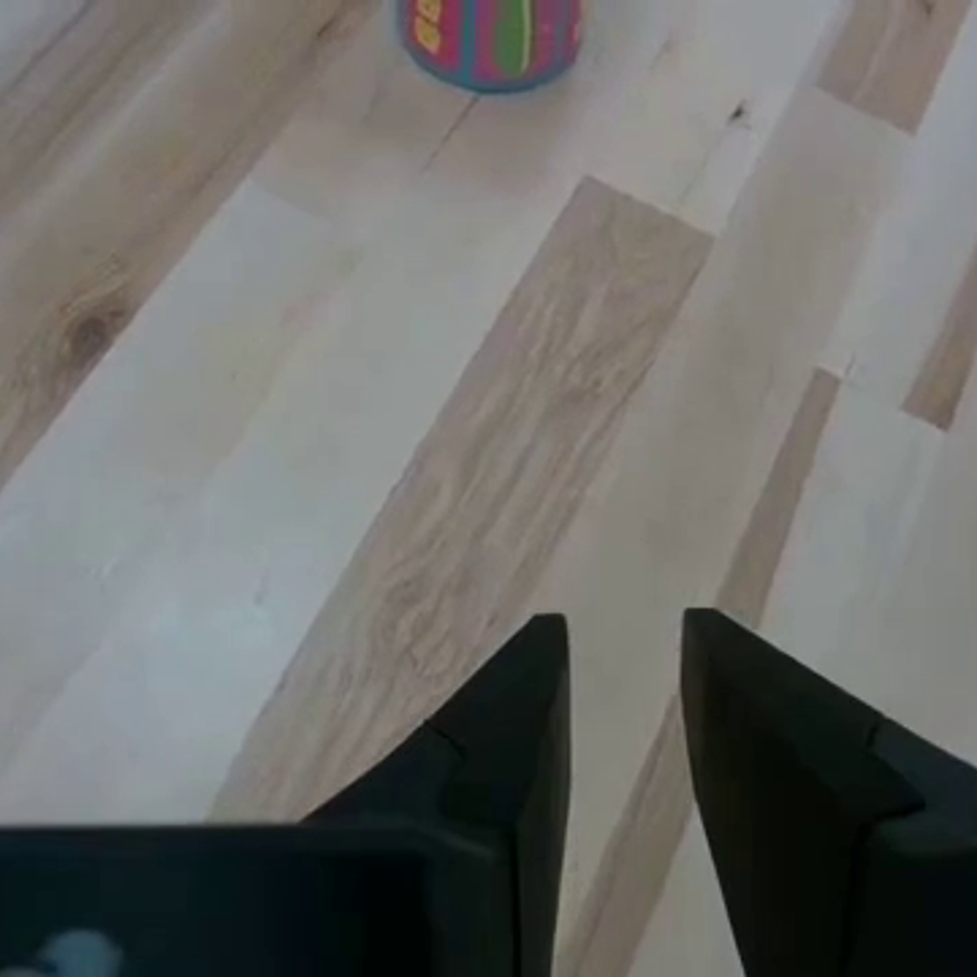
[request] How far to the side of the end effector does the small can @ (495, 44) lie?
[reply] 1.0 inches left, more or less.
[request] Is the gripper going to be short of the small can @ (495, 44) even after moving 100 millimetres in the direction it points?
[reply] Yes.
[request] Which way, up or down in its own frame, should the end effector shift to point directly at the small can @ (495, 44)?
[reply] It's up.
